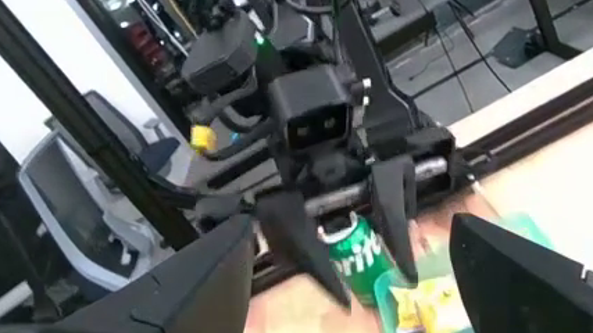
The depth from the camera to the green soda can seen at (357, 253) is 52.5 cm.
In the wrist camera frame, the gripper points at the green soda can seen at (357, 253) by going down.
